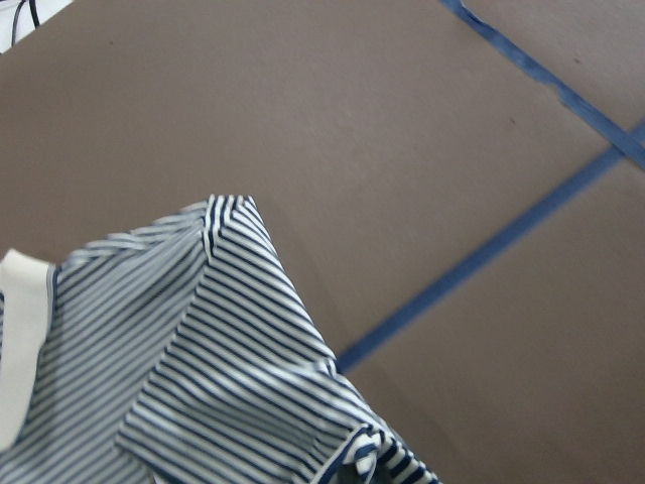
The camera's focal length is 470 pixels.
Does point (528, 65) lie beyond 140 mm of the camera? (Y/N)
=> Y
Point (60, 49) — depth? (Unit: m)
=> about 0.408 m
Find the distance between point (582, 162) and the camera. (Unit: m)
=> about 0.266 m
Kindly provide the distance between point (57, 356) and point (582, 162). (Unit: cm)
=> about 34.5 cm
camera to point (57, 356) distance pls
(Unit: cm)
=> about 30.3 cm
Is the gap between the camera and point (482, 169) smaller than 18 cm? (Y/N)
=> N
